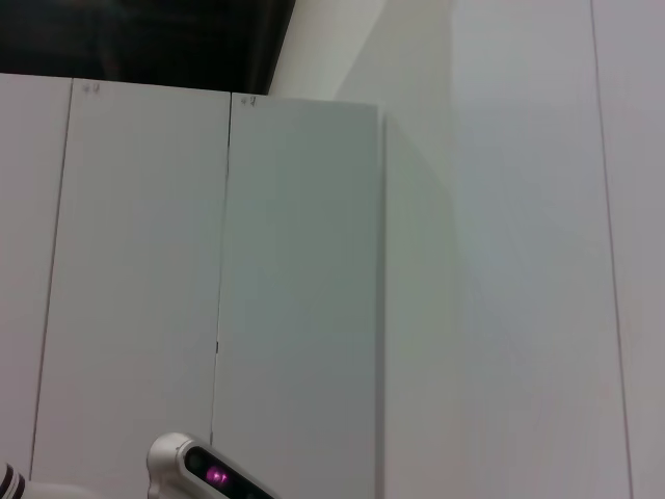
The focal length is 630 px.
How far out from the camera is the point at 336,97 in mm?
2073

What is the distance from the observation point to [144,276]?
141.1 cm

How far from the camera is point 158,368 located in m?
1.372

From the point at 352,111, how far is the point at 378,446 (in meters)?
0.793

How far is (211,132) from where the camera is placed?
4.935 ft

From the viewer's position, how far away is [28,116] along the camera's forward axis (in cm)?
145.7

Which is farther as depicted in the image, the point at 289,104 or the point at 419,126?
the point at 289,104

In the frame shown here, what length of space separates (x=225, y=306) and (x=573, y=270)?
879mm

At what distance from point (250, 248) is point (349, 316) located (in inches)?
10.89

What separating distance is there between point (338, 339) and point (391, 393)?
0.176 metres

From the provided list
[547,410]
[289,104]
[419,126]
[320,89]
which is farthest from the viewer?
[320,89]

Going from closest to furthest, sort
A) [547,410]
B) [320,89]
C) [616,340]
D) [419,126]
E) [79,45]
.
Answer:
[616,340], [547,410], [419,126], [320,89], [79,45]

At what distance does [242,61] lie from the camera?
14.160 feet

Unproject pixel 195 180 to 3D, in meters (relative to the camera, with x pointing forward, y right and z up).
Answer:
(1.474, -0.336, 0.168)

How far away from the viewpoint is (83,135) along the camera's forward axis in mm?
1465

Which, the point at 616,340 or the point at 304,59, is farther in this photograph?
the point at 304,59

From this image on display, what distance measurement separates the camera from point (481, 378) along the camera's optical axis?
923 millimetres

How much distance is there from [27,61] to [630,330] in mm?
4386

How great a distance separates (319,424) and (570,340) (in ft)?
2.592

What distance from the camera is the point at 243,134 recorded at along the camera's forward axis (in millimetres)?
1513

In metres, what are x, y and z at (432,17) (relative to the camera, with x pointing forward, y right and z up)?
(1.237, 0.182, 0.458)

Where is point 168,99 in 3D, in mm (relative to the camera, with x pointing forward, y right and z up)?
(1508, -406, 364)

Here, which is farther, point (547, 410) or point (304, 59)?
point (304, 59)
